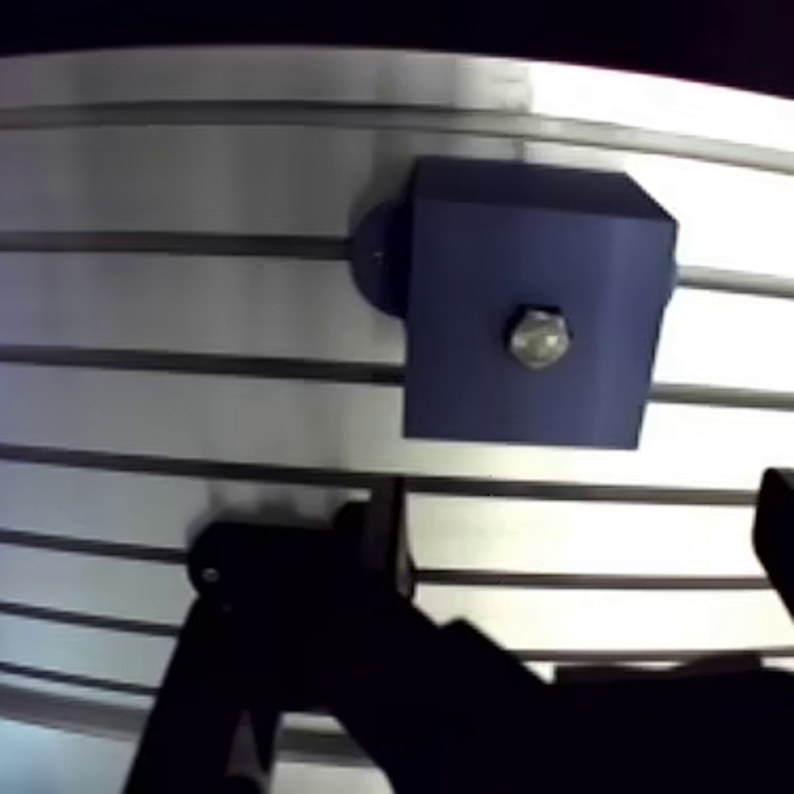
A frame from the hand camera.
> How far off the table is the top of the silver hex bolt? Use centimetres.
7.5
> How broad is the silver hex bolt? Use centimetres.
1.8
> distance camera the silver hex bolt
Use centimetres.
22.7
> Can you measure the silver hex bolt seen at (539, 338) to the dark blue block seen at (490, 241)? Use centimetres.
3.1
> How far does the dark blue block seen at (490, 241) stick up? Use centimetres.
7.1
